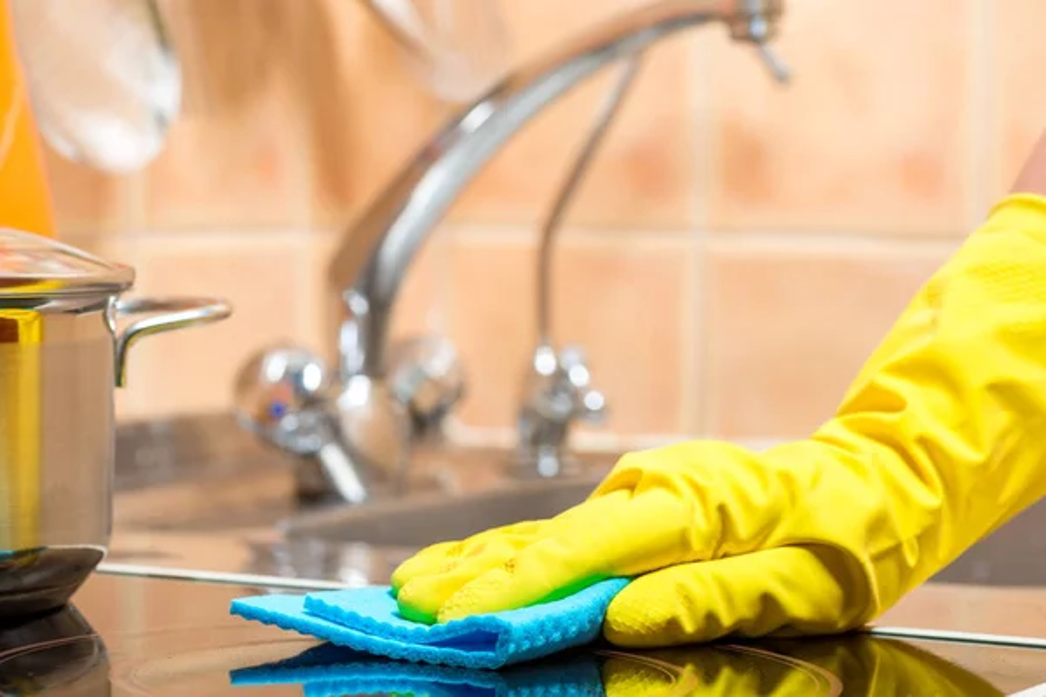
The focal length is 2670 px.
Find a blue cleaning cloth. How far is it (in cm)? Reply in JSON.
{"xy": [436, 642], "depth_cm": 102.5}
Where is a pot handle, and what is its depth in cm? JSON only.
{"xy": [163, 321], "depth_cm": 115.0}
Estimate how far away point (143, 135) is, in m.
1.62
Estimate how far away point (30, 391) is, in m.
1.06
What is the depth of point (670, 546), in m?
1.03
